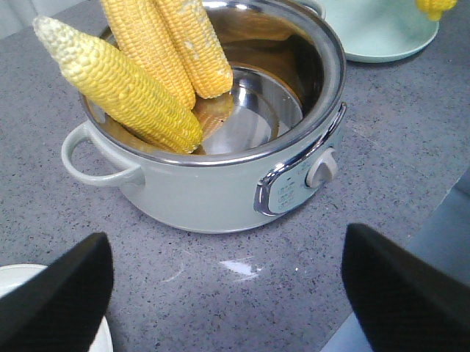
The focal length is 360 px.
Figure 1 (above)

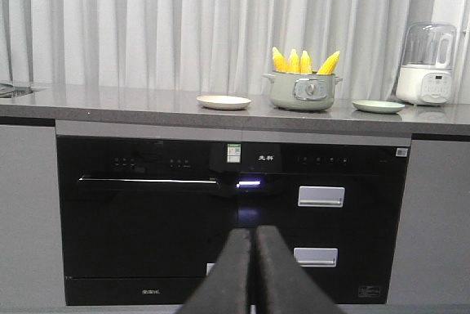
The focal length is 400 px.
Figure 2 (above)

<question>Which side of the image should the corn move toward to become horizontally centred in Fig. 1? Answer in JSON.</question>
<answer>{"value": "right"}</answer>
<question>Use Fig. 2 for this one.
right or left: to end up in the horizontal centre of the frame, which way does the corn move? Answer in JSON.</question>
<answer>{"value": "left"}</answer>
